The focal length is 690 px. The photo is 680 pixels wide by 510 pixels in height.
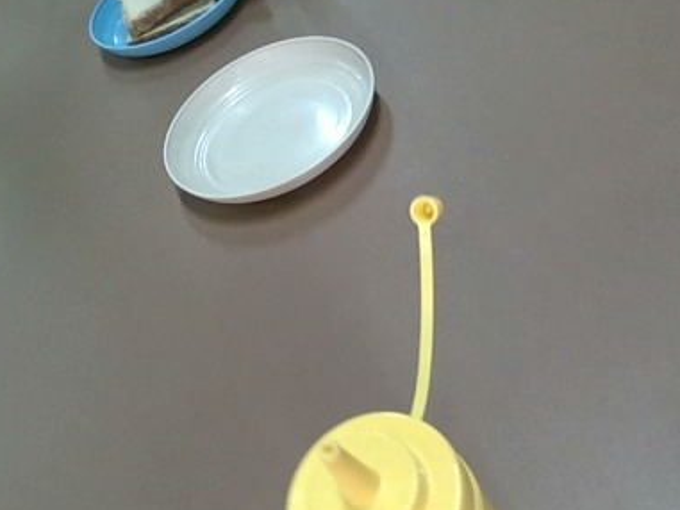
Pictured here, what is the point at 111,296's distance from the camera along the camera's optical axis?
22.91 inches

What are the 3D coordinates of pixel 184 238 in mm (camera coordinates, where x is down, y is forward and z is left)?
(-13, 593, 127)

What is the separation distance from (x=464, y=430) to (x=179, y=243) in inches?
12.07

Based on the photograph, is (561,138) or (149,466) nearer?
(149,466)

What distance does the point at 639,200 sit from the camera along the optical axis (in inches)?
17.59

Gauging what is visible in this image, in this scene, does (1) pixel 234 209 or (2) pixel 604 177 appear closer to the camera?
(2) pixel 604 177

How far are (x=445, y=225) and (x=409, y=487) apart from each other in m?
0.312

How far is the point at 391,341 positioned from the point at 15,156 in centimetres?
52.3

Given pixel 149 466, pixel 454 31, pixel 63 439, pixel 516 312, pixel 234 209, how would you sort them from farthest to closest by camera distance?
pixel 454 31, pixel 234 209, pixel 63 439, pixel 149 466, pixel 516 312

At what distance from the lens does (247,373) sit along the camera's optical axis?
47.9cm

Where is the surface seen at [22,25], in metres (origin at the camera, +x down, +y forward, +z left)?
(-0.298, 0.985, 0.414)

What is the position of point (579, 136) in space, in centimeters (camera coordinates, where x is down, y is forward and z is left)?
(-8.7, 50.2, -17.6)

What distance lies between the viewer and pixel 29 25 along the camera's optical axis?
0.976m

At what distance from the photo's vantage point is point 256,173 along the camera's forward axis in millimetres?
601

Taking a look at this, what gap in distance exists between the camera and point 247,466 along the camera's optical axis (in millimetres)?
434

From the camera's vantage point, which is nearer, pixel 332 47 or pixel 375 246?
pixel 375 246

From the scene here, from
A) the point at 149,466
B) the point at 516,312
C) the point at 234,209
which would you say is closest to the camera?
the point at 516,312

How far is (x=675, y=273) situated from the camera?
404 millimetres

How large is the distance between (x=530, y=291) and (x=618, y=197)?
0.093m

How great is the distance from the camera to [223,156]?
635mm

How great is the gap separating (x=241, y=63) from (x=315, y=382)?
0.362 m

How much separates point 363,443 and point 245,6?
0.680 m

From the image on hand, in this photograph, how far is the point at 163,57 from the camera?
797mm
